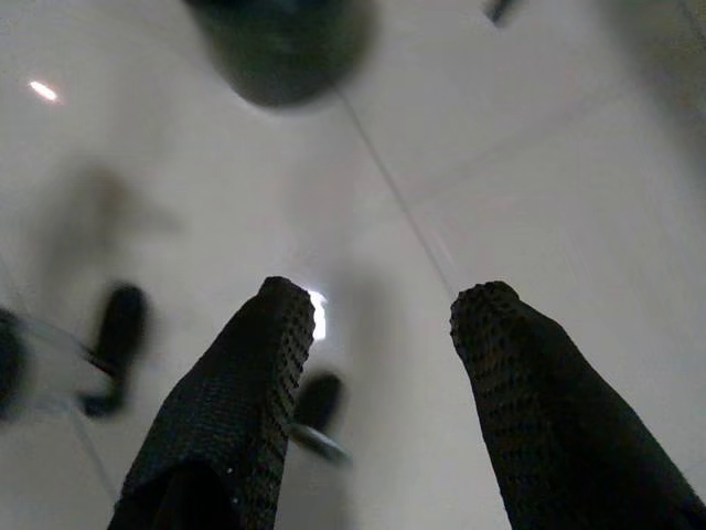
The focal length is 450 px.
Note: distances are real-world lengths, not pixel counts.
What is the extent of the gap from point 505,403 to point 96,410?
0.679 metres

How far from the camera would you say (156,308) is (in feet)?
2.092

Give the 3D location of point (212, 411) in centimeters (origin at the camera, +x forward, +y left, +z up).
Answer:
(6.1, 1.9, -2.1)

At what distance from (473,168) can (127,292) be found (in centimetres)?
54.3

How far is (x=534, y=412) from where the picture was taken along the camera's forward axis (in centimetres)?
6.6

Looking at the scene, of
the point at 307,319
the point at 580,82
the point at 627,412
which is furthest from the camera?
the point at 580,82

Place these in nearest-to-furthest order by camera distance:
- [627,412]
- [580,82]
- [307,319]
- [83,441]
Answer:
[627,412]
[307,319]
[83,441]
[580,82]

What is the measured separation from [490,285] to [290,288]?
44mm

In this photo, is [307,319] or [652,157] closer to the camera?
[307,319]

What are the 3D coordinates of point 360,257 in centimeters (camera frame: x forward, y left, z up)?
(65.5, -1.3, 0.3)

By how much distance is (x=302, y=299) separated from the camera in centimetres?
9.8

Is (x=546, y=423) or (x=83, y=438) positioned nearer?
(x=546, y=423)

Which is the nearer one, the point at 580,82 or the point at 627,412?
the point at 627,412

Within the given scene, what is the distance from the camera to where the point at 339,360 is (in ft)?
2.086

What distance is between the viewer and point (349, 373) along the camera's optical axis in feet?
2.079

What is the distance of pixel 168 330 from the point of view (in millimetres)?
633

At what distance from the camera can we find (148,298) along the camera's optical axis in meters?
0.639

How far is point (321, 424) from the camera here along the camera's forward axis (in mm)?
623

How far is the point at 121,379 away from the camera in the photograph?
0.619 meters

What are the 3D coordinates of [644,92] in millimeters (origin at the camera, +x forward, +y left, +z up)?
(834, -553, 315)

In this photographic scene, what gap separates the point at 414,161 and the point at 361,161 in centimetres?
8.0

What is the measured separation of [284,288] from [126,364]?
620mm

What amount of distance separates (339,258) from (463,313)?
21.86 inches
